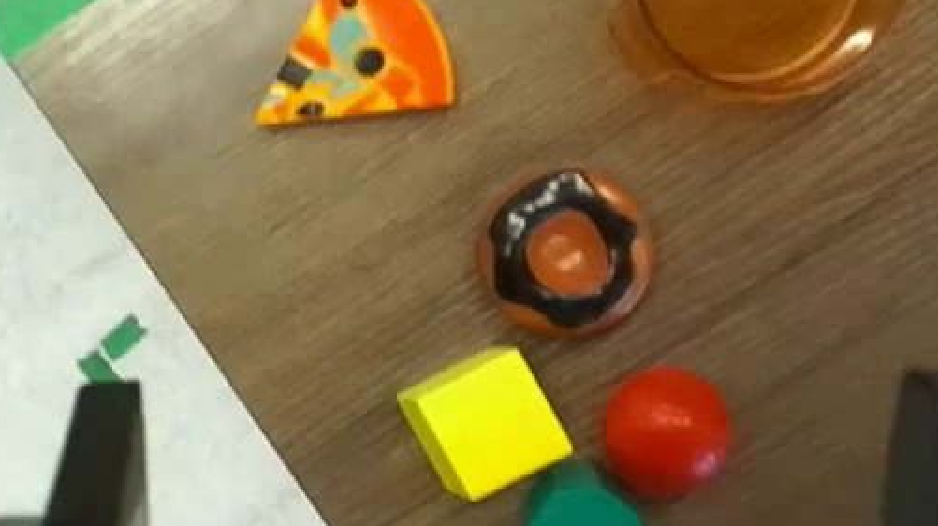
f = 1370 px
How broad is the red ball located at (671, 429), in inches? 1.7 inches
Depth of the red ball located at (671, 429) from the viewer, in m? 0.455 metres
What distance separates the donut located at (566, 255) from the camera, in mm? 463 millimetres
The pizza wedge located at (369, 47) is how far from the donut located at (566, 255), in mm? 98 millimetres
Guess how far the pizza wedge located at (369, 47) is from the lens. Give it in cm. 47.5 centimetres
